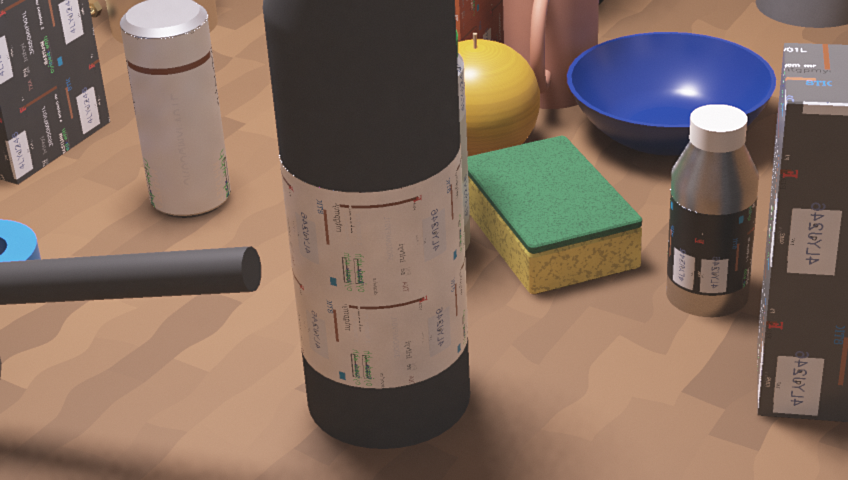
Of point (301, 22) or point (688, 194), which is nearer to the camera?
point (301, 22)

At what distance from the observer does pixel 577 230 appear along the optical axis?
0.894 metres

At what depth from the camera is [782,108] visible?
731mm

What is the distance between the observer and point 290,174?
0.727 m

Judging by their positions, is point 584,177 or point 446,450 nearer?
point 446,450

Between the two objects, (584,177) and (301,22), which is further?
(584,177)

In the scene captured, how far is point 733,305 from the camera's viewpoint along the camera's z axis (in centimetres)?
87.5

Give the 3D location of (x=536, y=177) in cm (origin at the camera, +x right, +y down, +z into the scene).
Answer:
(6.9, -3.8, 94.6)

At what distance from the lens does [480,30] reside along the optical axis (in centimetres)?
110.0

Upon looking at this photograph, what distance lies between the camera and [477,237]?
95.7 cm

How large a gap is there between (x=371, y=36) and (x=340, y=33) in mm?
14

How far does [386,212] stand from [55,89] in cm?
41.4

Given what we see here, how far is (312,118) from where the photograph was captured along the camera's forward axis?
695 millimetres

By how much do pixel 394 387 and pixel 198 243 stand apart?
243mm

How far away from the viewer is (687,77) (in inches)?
42.77

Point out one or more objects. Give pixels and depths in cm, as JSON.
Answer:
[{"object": "bowl", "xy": [665, 86], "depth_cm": 108.8}, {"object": "mug", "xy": [551, 41], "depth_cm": 106.3}]

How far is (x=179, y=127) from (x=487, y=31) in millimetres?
267

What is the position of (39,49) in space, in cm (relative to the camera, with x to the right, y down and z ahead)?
(-25.6, -12.7, 102.3)
